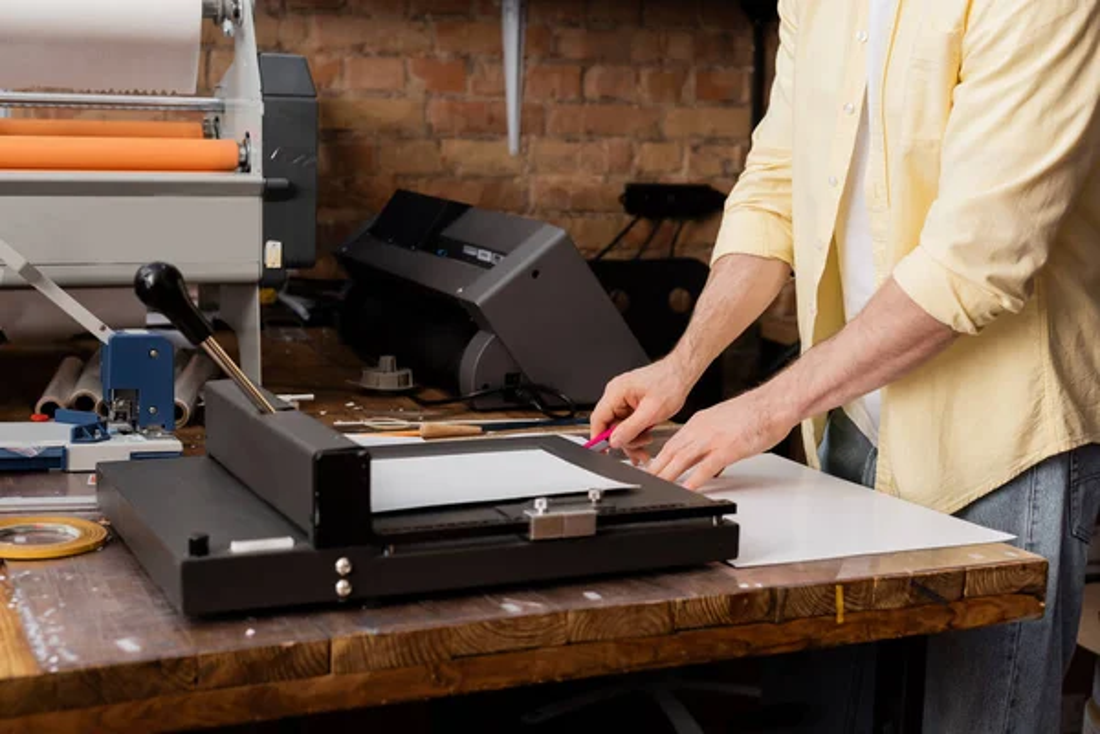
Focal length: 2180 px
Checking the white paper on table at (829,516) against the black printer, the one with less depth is the white paper on table.
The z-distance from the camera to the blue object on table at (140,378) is 2.4 meters.
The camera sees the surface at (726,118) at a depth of 3.9 meters.
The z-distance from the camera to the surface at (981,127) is 2.2 meters.
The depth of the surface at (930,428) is 2.4 meters.
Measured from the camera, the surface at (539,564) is 2.0 meters away.
